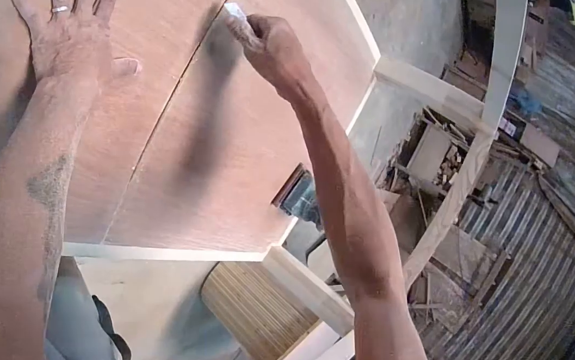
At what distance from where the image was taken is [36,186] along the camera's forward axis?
0.489 feet

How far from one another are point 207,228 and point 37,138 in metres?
0.454

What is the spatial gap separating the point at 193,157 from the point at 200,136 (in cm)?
3.4

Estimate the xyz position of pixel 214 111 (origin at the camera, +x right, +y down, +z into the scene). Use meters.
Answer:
(-0.105, -0.102, 0.482)

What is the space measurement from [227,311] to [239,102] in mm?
1432

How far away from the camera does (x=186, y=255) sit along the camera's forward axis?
61.5 centimetres

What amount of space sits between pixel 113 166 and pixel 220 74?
0.647 feet

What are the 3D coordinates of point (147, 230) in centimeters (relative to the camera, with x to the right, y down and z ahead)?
(-21.5, 7.7, 47.9)

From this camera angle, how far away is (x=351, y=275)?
13.18 inches

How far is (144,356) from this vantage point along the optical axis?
1.681 meters

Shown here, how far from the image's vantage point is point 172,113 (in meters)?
0.419

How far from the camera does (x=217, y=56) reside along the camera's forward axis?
0.432 metres

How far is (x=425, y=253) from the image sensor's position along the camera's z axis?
0.731 metres

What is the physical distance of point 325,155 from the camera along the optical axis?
0.349 meters

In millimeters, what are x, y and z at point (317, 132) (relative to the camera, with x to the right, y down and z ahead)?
(32, -50, 349)

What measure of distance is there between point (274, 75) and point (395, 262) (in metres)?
0.231

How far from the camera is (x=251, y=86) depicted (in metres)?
0.516

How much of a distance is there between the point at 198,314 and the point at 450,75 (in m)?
3.192
